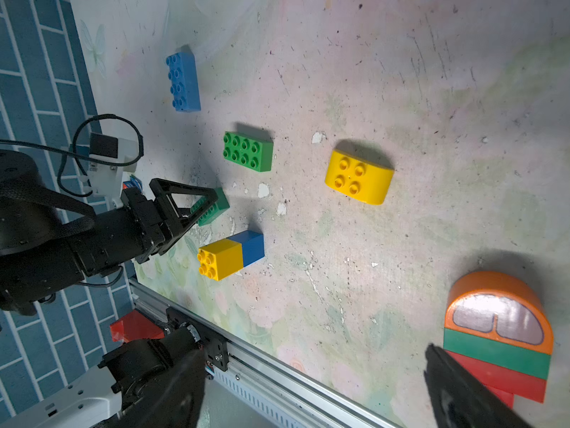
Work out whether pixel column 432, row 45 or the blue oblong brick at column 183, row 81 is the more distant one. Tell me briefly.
The blue oblong brick at column 183, row 81.
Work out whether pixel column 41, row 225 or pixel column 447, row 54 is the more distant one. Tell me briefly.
Pixel column 41, row 225.
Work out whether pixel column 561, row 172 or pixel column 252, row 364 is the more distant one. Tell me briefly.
Pixel column 252, row 364.
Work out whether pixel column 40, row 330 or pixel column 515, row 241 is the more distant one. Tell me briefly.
Pixel column 40, row 330.
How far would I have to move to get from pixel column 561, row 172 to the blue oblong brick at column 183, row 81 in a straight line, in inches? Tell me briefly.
Just about 15.8 in.
